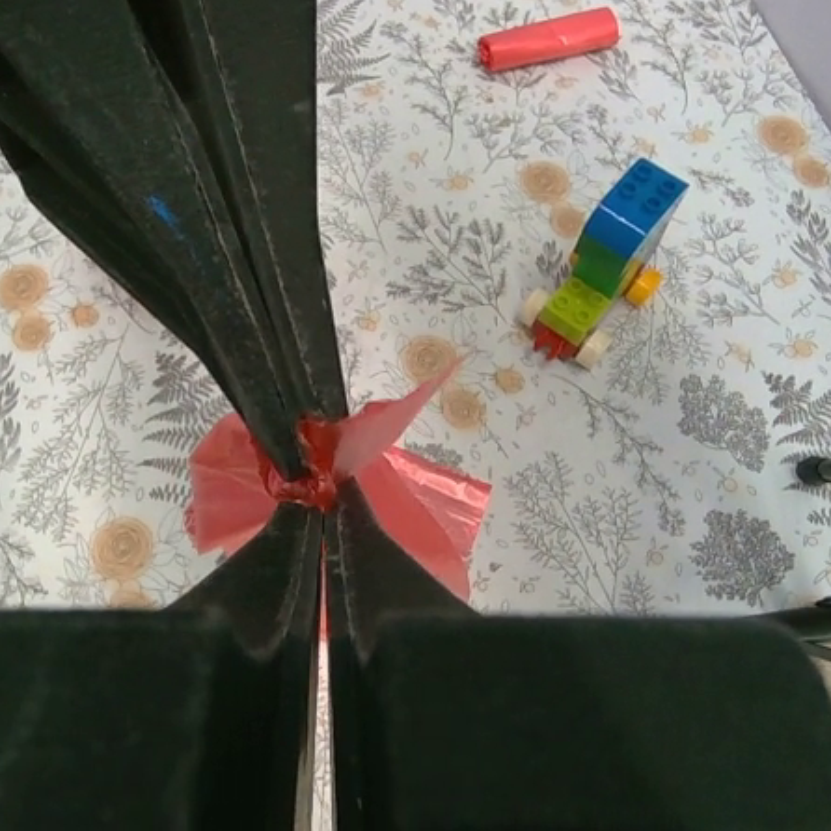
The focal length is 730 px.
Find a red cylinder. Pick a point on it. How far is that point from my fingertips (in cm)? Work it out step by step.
Where the fingertips would meet: at (325, 486), depth ≈ 14.9 cm
Red cylinder: at (585, 30), depth ≈ 60.7 cm
Ahead = object depth - fingertip depth = 60.7 - 14.9 = 45.8 cm
Right of the fingertips ≈ 21.3 cm
Down from the fingertips ≈ -32.1 cm
Total distance = sqrt(ahead^2 + right^2 + down^2) = sqrt(45.8^2 + 21.3^2 + (-32.1)^2) = 59.8 cm
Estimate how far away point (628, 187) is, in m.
0.409
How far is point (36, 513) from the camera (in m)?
0.470
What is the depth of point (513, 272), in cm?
53.5
